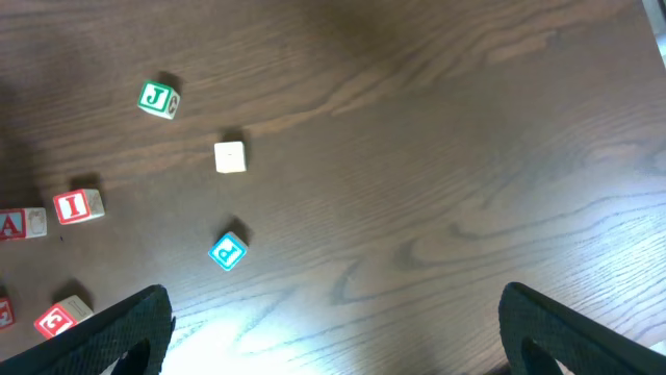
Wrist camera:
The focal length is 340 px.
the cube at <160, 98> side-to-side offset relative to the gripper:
184 mm left.
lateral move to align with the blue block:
113 mm left.
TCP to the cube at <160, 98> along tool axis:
295 mm.
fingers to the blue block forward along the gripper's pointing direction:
231 mm.
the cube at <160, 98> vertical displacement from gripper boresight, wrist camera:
7 mm up.
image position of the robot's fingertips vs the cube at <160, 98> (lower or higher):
Lower.
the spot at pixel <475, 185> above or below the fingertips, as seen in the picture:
Above.
